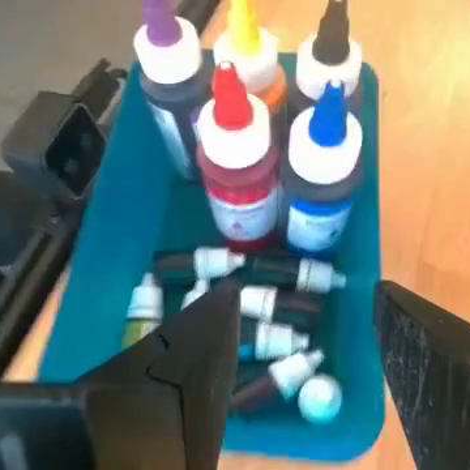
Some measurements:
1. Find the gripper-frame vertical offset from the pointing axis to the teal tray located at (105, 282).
3.1 centimetres down.
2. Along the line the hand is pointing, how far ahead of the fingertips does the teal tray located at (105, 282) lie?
Approximately 7.1 centimetres.
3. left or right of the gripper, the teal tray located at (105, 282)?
Left.
